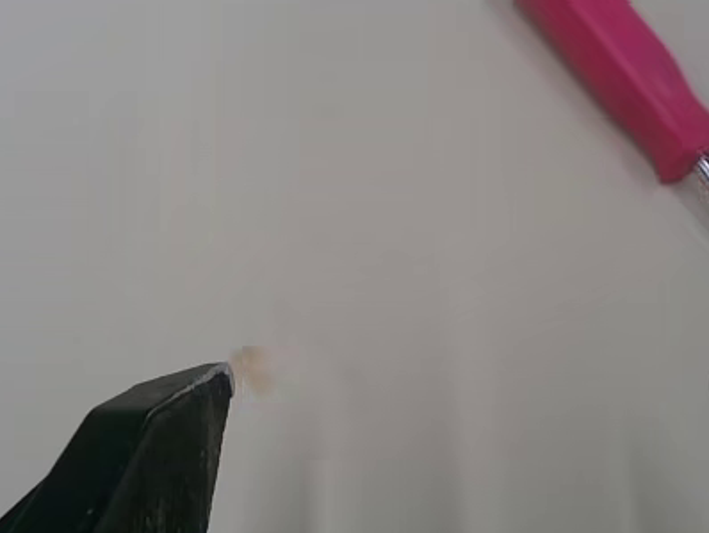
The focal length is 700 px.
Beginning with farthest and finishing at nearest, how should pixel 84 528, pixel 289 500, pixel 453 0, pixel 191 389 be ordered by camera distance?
1. pixel 453 0
2. pixel 289 500
3. pixel 191 389
4. pixel 84 528

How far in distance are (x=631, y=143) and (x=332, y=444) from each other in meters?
0.121

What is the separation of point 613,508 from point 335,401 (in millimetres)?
68

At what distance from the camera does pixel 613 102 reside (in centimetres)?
19.7

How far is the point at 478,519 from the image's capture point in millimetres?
151

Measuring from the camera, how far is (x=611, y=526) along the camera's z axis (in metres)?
0.148

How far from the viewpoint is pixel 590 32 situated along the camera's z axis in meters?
0.197

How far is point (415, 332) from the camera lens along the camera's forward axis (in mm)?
171

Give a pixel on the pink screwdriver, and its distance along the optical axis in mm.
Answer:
(619, 50), 192 mm

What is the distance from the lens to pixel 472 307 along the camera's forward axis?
0.572 ft

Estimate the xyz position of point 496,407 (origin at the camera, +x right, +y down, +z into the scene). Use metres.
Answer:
(0.034, 0.033, 0.163)

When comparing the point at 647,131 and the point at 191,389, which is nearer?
the point at 191,389

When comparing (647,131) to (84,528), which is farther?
(647,131)

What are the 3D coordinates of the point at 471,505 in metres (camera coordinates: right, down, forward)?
(0.026, 0.054, 0.152)

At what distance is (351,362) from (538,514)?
55mm

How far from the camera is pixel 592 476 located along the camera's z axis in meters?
0.154

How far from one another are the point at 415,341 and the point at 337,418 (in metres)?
0.027

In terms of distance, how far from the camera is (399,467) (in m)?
0.156
